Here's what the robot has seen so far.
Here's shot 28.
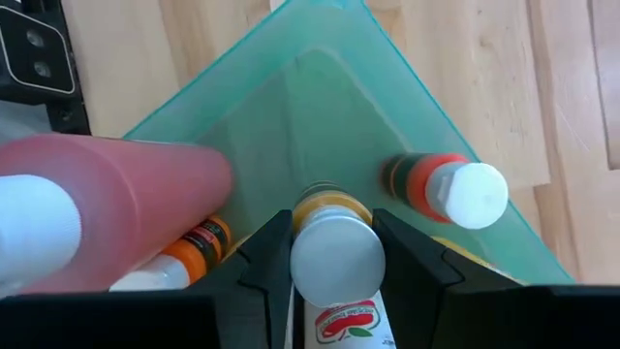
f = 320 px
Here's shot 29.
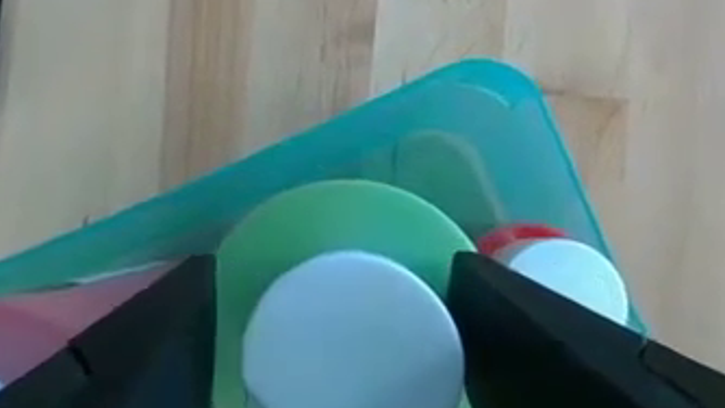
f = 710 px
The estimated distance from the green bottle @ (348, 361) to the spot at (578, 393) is 0.032 metres.
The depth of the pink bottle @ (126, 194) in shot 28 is 0.088 metres.
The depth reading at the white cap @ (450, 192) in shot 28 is 0.125 metres.
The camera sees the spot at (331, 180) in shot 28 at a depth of 0.225 metres.
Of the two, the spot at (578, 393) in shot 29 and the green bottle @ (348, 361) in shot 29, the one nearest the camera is the spot at (578, 393) in shot 29.
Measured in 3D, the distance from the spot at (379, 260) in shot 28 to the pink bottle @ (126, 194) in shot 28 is 0.073 metres.
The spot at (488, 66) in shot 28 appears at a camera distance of 0.223 metres.
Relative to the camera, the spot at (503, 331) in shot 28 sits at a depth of 0.044 metres.
